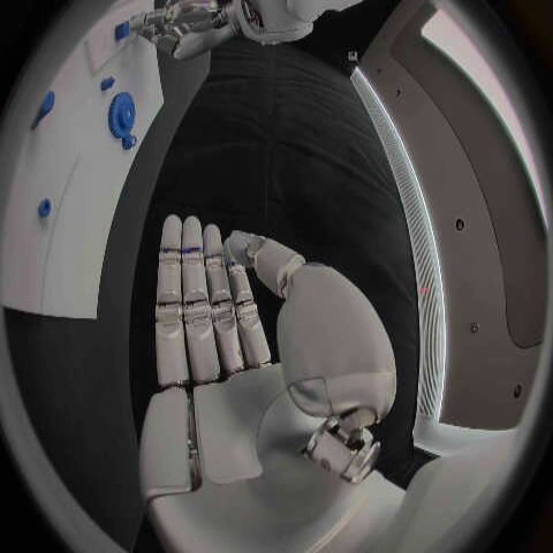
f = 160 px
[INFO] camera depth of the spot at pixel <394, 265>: 94.8 cm
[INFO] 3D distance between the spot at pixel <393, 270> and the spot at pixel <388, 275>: 8.3 cm
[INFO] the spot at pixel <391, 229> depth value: 101.8 cm
